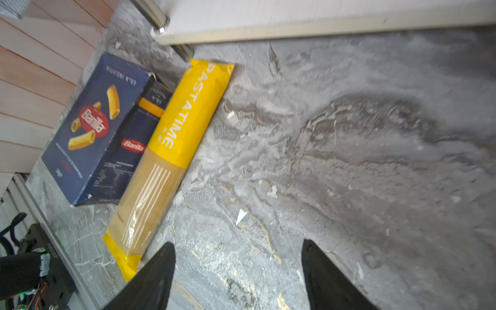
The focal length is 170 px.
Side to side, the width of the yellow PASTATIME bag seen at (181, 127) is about 66 mm.
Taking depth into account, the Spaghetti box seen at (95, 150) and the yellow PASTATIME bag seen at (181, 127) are 124 mm apart.
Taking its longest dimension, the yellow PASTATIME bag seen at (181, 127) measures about 293 mm.
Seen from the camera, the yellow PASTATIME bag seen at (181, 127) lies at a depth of 238 mm.
